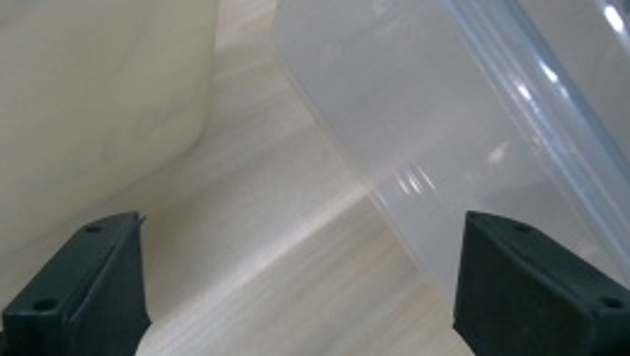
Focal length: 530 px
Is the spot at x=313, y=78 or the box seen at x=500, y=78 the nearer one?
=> the box seen at x=500, y=78
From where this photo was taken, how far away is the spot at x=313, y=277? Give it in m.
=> Somewhere near 0.190 m.
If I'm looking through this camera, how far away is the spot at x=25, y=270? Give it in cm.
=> Its depth is about 16.9 cm.
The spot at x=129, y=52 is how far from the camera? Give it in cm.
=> The spot at x=129, y=52 sits about 15.5 cm away.
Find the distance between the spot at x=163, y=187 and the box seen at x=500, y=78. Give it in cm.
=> Around 12.8 cm.
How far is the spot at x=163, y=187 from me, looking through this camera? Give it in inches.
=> Somewhere near 7.9 in.
